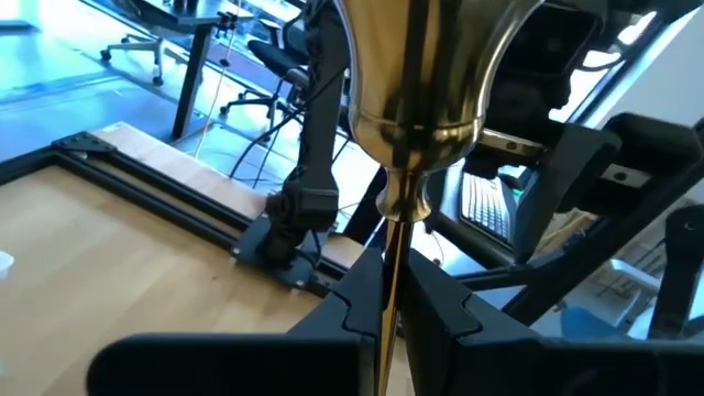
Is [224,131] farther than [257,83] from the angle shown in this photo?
No

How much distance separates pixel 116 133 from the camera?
2.085ft

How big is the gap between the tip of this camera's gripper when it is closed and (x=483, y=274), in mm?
444

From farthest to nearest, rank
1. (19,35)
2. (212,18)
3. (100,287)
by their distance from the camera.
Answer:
(19,35), (212,18), (100,287)

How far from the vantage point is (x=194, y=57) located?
1912mm

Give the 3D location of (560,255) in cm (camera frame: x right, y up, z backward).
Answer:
(27.4, -7.2, -47.2)

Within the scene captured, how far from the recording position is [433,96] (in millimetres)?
73

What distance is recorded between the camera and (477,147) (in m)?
0.228

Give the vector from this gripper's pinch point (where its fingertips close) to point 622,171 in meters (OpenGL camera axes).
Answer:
(0.143, 0.037, -0.093)

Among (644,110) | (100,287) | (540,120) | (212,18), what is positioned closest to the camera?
(540,120)

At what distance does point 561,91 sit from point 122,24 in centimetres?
387.6

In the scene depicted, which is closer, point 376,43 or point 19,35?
point 376,43

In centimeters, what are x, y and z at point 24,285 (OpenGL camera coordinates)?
(-36.6, -9.3, -39.0)

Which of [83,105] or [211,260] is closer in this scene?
[211,260]

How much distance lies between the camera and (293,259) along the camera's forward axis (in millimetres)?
570

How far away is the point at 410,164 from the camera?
8.2 cm

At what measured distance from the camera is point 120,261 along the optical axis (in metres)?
0.464

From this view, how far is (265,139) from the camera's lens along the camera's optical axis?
8.716ft

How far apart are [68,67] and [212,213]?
2458 millimetres

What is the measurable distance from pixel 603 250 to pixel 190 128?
2341 mm

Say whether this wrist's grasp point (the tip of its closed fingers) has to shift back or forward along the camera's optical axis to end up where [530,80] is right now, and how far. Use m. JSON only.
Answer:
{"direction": "forward", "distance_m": 0.095}

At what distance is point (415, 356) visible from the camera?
0.263 feet

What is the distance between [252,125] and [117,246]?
7.814ft

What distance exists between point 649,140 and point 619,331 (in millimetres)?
1832

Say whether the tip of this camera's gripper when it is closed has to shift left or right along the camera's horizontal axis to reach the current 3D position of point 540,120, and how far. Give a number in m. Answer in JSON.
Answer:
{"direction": "right", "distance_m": 0.099}

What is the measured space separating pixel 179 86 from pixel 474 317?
10.121 feet

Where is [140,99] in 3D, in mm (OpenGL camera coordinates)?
(-1419, 674, -2329)
